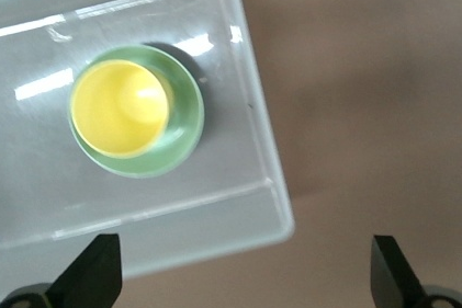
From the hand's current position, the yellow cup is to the left.
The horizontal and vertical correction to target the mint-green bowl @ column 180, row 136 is 0.07 metres to the left and 0.01 metres up.
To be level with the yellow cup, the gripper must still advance 0.21 metres.
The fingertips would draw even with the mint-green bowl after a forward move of 0.23 metres.
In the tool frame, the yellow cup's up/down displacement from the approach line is 0.04 metres up.
